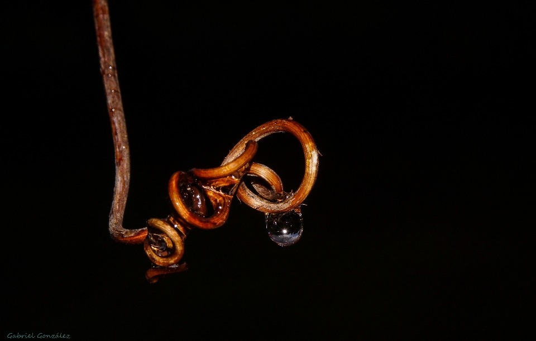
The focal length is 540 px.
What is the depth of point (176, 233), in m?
0.037
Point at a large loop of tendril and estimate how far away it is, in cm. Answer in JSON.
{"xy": [271, 173], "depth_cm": 4.2}
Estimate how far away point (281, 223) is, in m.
0.042
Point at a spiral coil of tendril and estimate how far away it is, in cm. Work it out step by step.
Location: (222, 195)
Endpoints: (145, 249), (311, 137)
Size in pixels = √((311 − 145)² + (249 − 137)²) = 200 px
True size ≈ 1.4 cm
Depth = focal length × true size ÷ size in pixels = 540 × 1.4 ÷ 200 = 3.8 cm
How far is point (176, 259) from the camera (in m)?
0.038
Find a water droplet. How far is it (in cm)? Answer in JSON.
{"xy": [285, 227], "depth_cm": 4.2}
